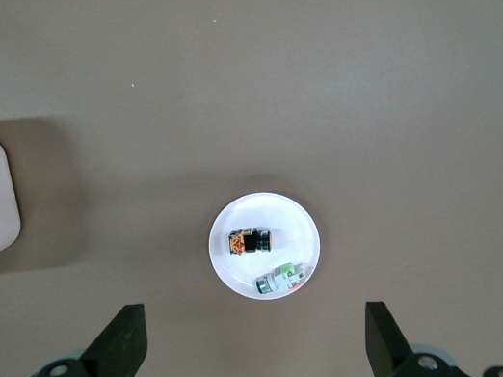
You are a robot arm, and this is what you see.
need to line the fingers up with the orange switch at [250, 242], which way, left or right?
Left
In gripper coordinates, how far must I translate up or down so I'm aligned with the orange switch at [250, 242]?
Down by 10.1 cm
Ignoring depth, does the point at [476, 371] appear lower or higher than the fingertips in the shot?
Lower
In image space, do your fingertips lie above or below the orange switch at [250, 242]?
Below
